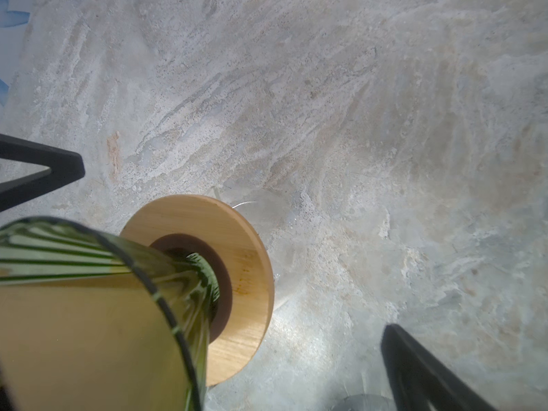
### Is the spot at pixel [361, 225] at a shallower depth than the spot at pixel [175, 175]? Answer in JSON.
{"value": true}

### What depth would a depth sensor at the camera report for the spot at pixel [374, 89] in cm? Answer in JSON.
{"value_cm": 21.4}

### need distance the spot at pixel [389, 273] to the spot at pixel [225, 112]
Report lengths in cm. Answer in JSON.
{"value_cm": 22.4}

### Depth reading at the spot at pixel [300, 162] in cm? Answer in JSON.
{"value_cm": 23.2}

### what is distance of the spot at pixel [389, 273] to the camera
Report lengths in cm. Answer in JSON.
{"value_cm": 21.5}

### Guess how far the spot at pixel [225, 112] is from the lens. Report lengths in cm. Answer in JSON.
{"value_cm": 24.9}

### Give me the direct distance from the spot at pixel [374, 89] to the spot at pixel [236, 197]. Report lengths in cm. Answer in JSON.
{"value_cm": 16.7}

